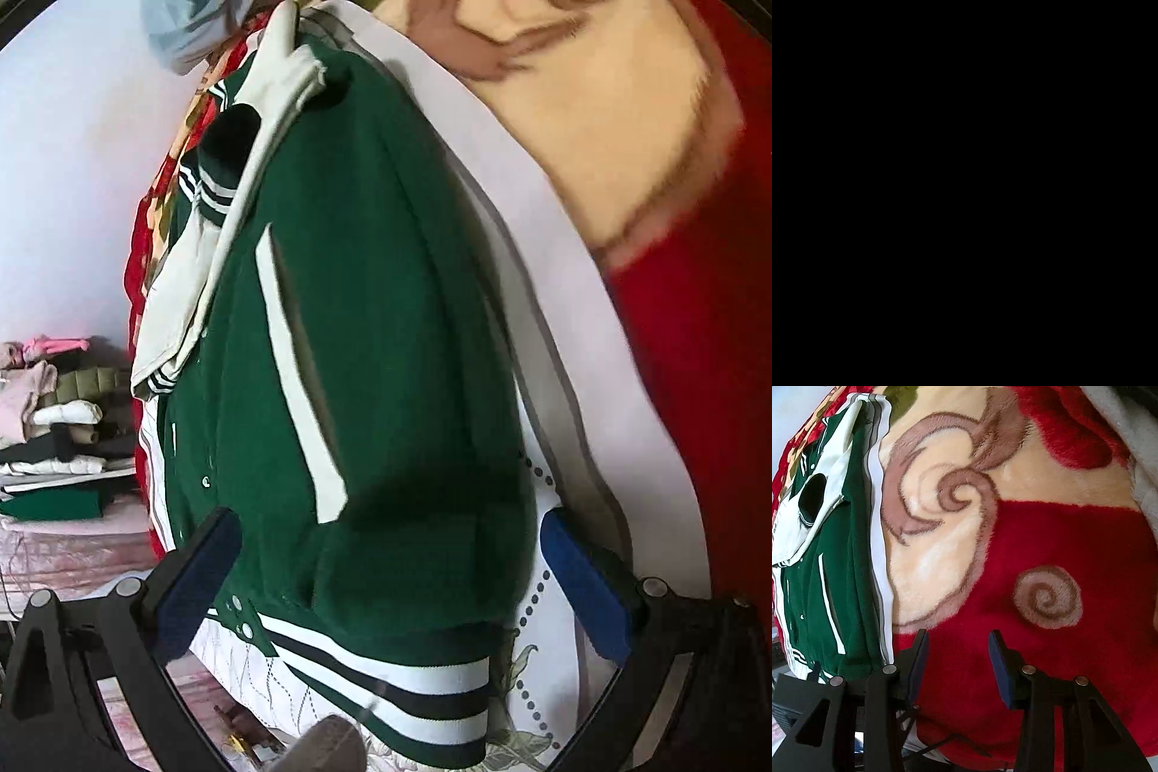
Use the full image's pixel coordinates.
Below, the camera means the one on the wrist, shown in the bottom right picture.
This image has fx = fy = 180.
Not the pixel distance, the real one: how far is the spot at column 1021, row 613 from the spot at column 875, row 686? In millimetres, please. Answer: Around 107 mm.
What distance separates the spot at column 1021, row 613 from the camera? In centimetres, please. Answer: Approximately 13.0 cm.
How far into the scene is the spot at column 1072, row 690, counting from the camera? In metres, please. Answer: I'd estimate 0.061 m.
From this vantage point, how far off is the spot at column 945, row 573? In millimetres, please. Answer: Somewhere near 149 mm.
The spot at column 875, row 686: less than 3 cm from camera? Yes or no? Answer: no
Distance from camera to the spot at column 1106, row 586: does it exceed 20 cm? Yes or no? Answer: no
